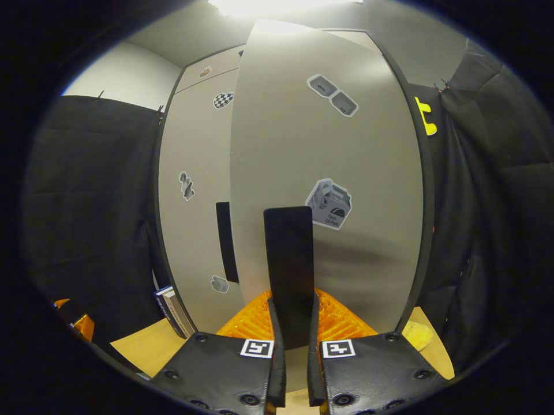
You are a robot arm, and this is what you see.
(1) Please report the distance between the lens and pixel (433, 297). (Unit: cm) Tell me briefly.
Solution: Somewhere near 17.3cm.
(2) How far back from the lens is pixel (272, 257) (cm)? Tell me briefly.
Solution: Around 12.3cm.
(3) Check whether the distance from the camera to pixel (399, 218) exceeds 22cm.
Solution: No
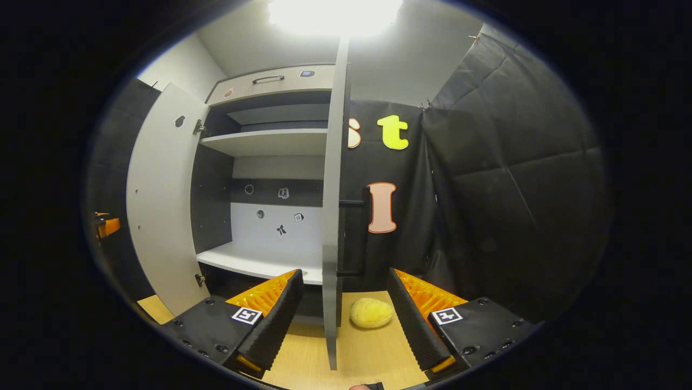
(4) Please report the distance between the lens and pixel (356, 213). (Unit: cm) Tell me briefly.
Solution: Somewhere near 26.8cm.
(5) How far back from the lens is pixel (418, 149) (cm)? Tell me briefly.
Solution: Around 27.9cm.
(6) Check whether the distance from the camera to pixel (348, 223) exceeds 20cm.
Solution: Yes
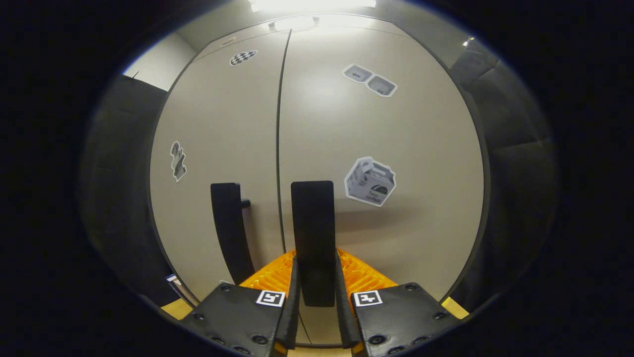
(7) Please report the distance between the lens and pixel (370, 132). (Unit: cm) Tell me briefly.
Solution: Somewhere near 14.6cm.
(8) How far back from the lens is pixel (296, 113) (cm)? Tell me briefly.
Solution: Around 15.1cm.
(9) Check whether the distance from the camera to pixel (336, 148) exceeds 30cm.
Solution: No
